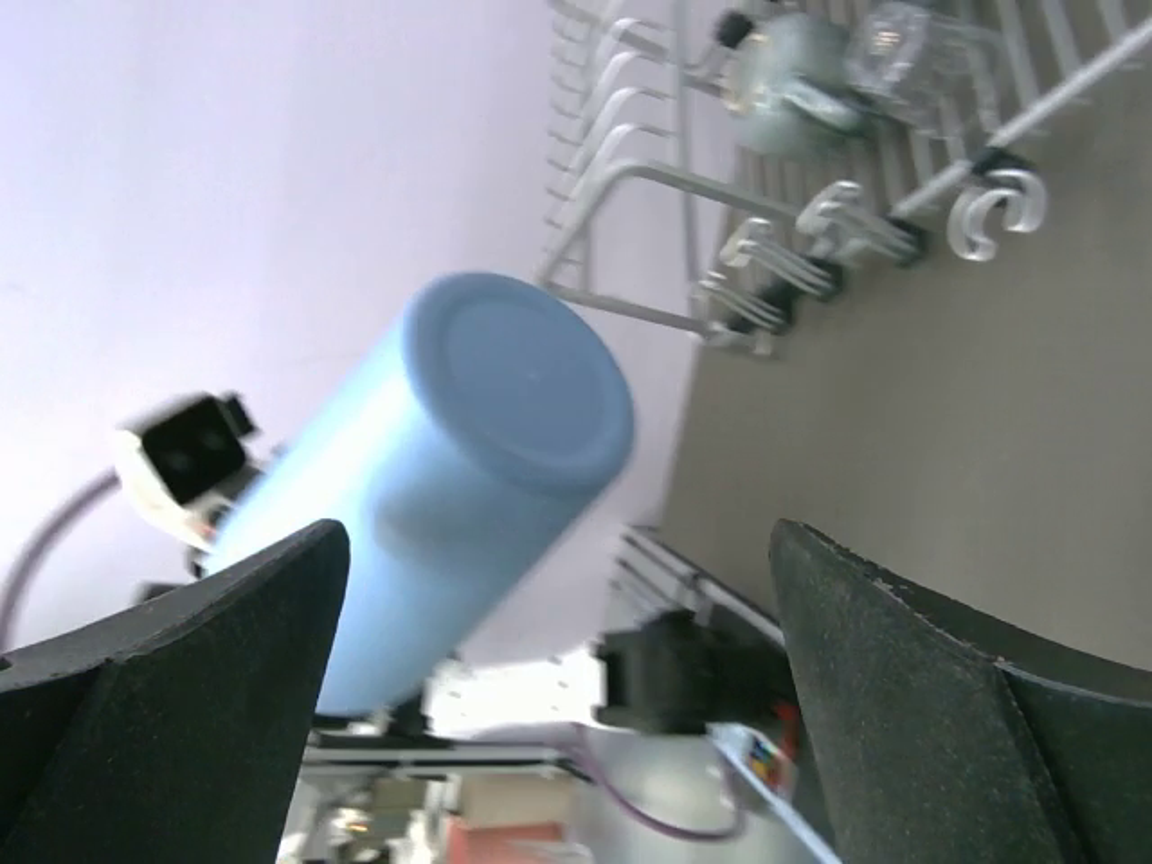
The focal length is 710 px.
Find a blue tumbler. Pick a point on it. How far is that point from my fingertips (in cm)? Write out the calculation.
Where the fingertips would meet: pixel (558, 534), depth ≈ 14.9 cm
Blue tumbler: pixel (481, 423), depth ≈ 14.3 cm
Ahead = object depth - fingertip depth = 14.3 - 14.9 = -0.6 cm
Right of the fingertips ≈ -1.5 cm
Down from the fingertips ≈ -2.3 cm
Total distance = √(ahead² + right² + down²) = √((-0.6)² + (-1.5)² + (-2.3)²) = 2.8 cm
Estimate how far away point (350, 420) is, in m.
0.155
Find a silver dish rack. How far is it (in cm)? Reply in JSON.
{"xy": [805, 224], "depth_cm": 44.0}
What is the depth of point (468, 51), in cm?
70.7
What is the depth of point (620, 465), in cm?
15.9
